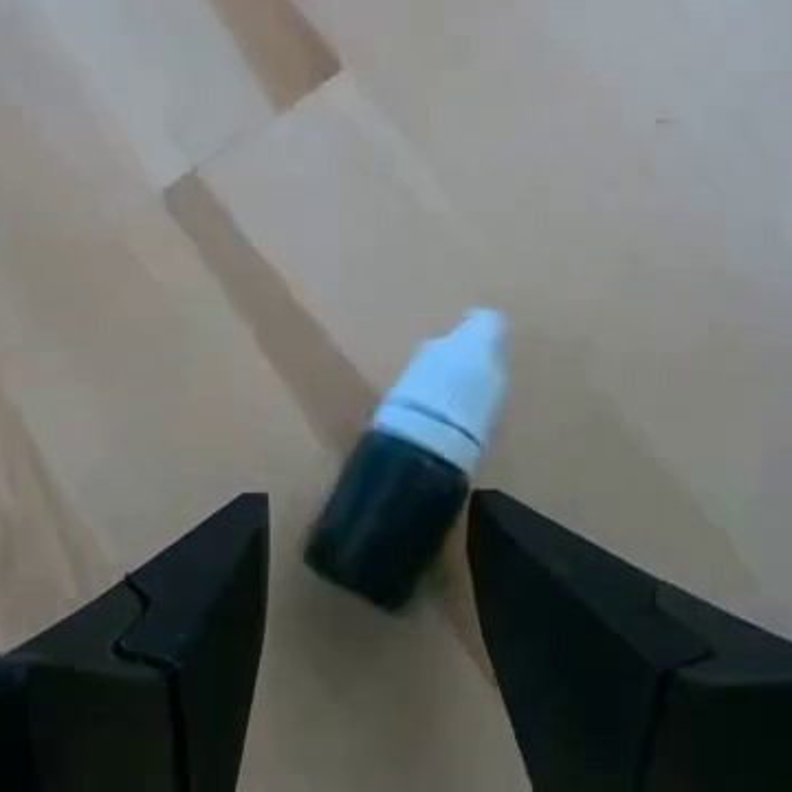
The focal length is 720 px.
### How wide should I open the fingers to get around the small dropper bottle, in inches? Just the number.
0.6

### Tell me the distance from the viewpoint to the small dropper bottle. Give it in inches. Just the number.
4.0

